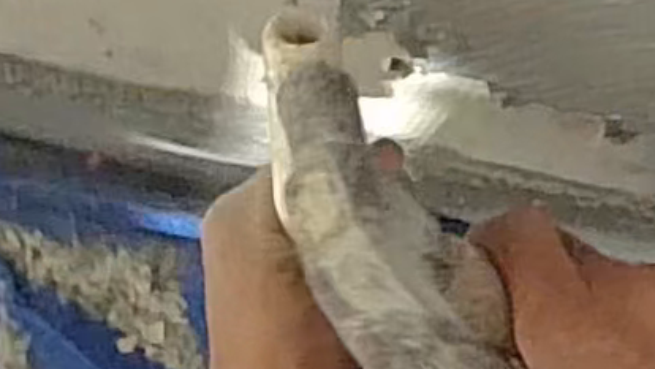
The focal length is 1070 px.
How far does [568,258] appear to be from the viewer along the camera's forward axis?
33.3 cm

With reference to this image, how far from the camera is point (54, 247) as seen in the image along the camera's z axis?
2.657 feet

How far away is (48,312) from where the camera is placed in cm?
80.5

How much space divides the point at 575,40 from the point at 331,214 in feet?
0.499

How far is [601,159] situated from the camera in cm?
53.0

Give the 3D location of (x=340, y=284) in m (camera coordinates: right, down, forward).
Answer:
(0.004, 0.027, 0.288)

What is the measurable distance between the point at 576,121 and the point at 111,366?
44.1 cm

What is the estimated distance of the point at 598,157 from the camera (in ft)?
1.742

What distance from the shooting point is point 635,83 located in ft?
1.407

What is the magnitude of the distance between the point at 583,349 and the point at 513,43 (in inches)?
5.77

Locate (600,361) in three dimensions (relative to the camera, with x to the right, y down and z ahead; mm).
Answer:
(81, 53, 314)

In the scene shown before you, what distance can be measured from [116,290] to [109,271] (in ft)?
0.049

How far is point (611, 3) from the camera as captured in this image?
358mm

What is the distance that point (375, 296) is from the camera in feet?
0.932

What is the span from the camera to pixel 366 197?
30.0 cm

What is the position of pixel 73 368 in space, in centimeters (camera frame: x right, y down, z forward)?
(-18.8, 13.6, 79.9)
